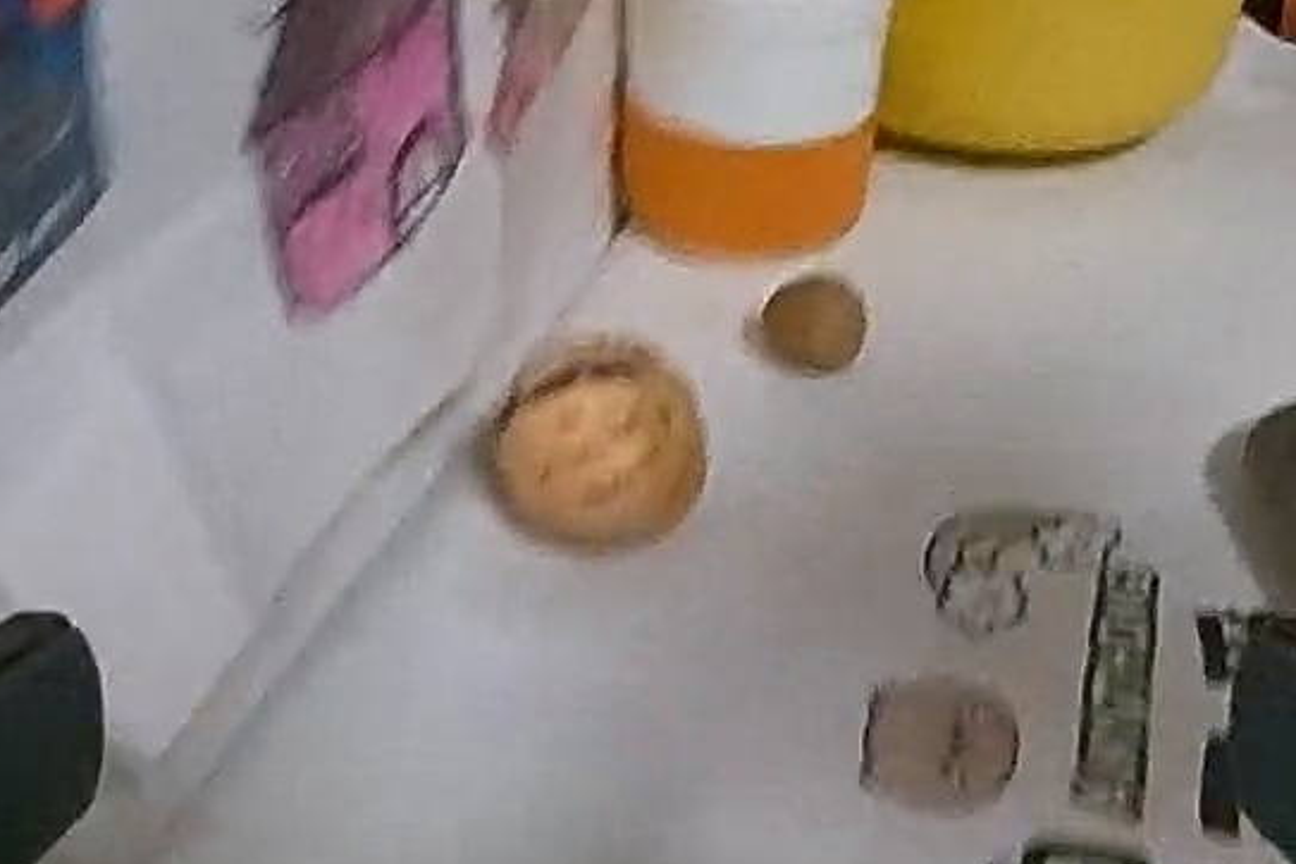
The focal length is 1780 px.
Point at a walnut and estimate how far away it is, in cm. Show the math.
Location: (605, 447)
Opposite edges: (486, 466), (704, 426)
Apparent size = √((704 − 486)² + (466 − 426)²) = 222 px
True size ≈ 5.0 cm
Depth = focal length × true size ÷ apparent size = 1780 × 5.0 ÷ 222 = 40.1 cm
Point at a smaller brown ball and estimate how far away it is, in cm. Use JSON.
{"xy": [815, 328], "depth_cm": 48.3}
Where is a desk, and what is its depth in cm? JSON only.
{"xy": [1130, 268], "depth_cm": 55.5}
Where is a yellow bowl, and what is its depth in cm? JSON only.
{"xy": [1094, 29], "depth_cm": 57.0}
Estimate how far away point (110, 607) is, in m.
0.271
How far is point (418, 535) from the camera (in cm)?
40.8
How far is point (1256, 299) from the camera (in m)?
0.535
